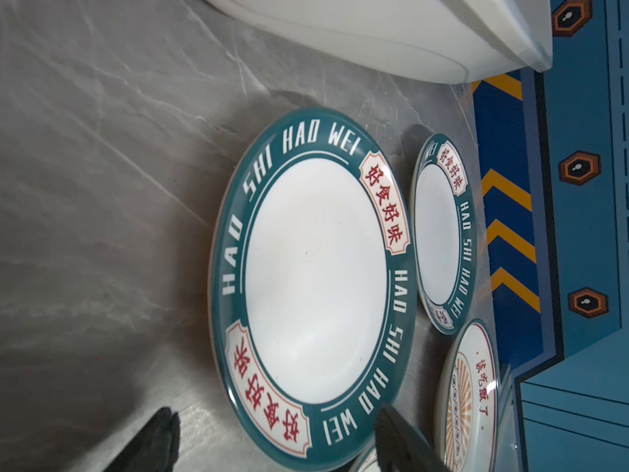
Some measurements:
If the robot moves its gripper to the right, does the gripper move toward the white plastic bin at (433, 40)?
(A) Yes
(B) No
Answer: A
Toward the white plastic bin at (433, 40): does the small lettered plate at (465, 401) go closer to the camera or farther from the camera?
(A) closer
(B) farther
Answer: A
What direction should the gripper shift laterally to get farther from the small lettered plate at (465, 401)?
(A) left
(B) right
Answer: A
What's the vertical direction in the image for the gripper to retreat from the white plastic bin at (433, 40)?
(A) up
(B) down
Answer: B
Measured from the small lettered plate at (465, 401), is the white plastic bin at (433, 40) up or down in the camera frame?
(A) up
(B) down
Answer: A
